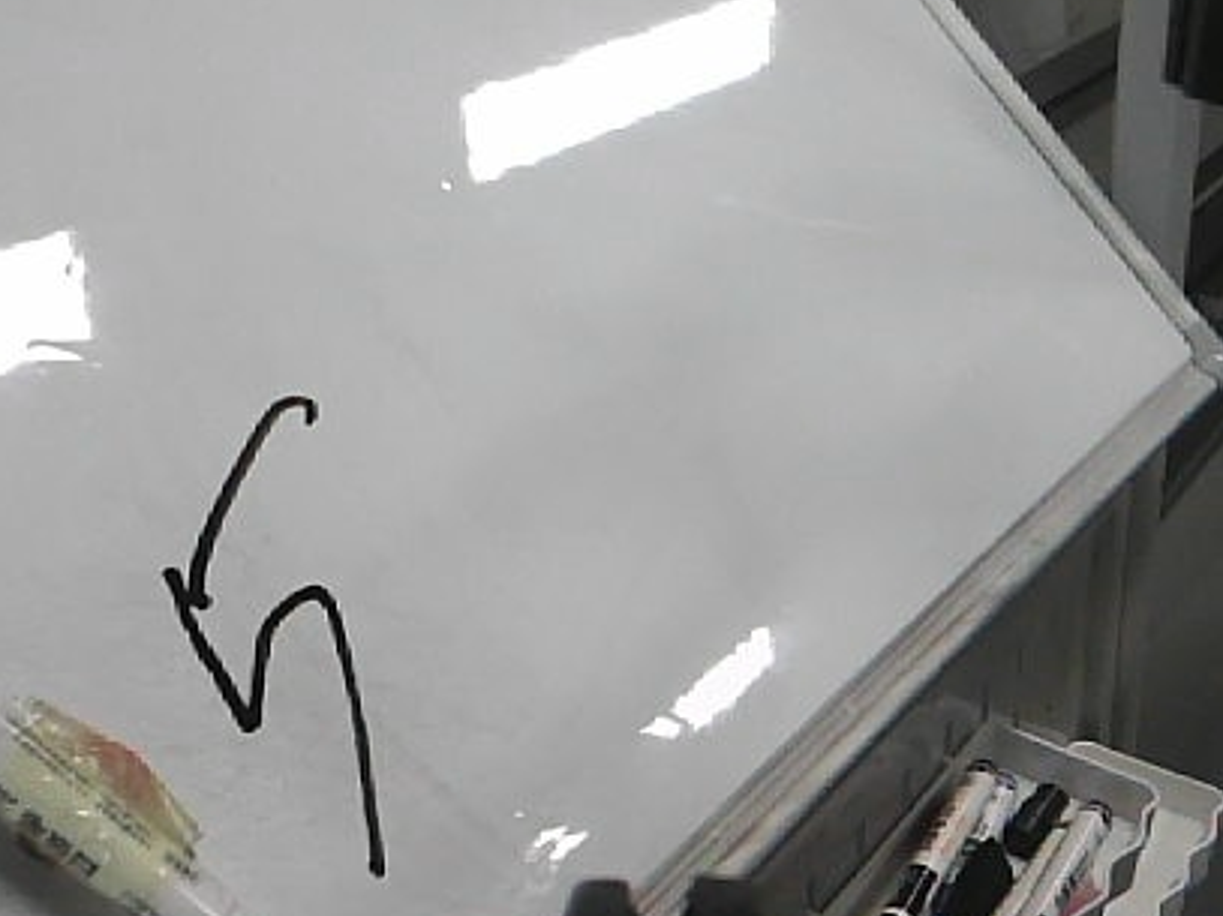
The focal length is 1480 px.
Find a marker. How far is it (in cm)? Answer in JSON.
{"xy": [76, 797], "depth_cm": 30.7}
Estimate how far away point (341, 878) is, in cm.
34.4
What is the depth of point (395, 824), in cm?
35.8
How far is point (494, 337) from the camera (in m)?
0.439
